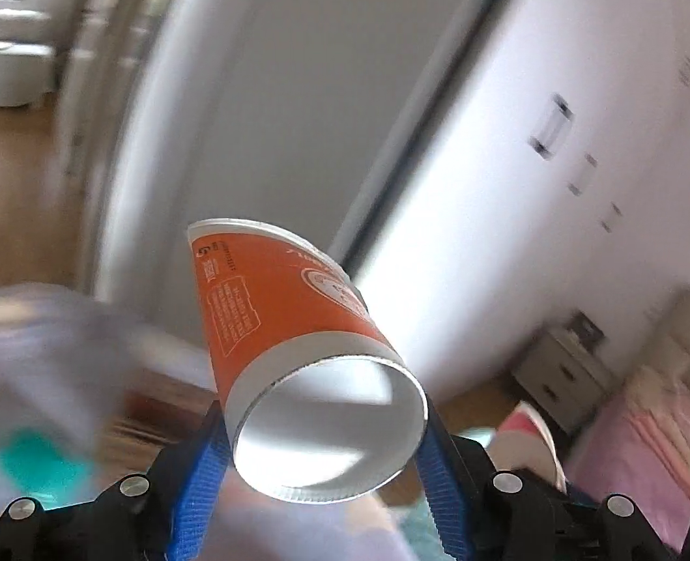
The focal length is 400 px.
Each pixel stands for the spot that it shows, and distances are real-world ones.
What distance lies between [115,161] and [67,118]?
6.146ft

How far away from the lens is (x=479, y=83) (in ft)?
1.462

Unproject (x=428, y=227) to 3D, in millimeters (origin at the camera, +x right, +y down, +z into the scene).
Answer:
(129, -83, 606)

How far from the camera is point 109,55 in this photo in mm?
1468

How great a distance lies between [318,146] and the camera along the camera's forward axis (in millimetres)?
607

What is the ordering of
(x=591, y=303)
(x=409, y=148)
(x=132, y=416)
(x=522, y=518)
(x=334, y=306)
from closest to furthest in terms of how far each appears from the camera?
(x=522, y=518) → (x=334, y=306) → (x=132, y=416) → (x=409, y=148) → (x=591, y=303)

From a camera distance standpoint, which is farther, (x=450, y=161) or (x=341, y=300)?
(x=450, y=161)

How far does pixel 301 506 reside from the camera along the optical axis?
0.791 feet

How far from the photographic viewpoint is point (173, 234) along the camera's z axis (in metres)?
1.000

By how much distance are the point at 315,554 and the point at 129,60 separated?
39.85 inches

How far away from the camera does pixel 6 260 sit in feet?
3.791

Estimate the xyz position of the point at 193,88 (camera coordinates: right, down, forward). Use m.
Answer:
(-0.338, -0.446, 0.792)

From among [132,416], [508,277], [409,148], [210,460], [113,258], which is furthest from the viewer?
[508,277]

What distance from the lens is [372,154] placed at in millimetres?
531

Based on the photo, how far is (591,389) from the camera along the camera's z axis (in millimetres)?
1697

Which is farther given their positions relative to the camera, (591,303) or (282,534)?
(591,303)

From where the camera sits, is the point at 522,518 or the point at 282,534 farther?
the point at 282,534

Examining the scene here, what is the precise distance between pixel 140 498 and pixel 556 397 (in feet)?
7.160

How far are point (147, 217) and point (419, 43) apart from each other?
0.774 m

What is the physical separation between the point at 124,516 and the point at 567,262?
1711 millimetres

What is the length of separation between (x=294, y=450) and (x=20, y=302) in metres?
0.279

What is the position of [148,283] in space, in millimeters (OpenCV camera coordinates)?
(-564, 3, 1056)

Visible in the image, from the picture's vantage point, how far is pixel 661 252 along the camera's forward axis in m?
1.680
